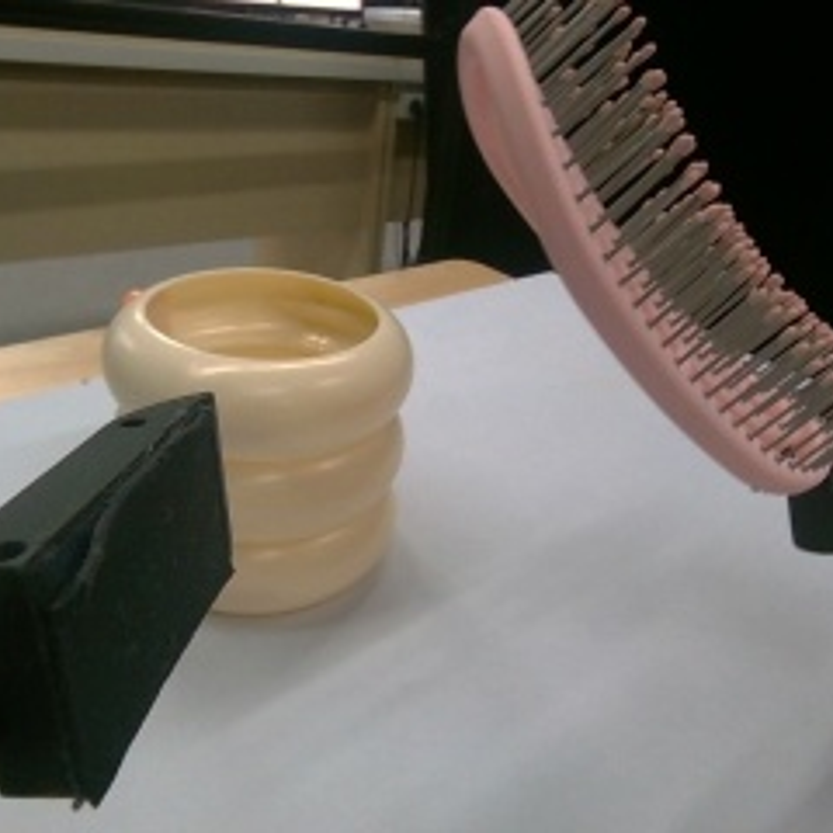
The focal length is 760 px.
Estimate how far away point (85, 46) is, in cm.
129.3
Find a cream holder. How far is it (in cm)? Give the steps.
Position in the image: (265, 338)
Endpoints: (214, 272), (361, 575)
Span in the image = sqrt((361 - 214)**2 + (575 - 272)**2) = 337 px
Real span ~ 12.7 cm
Depth = focal length * real span / span in the image = 760 * 12.7 / 337 = 28.6 cm
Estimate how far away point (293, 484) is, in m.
0.24
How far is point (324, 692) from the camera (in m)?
0.25
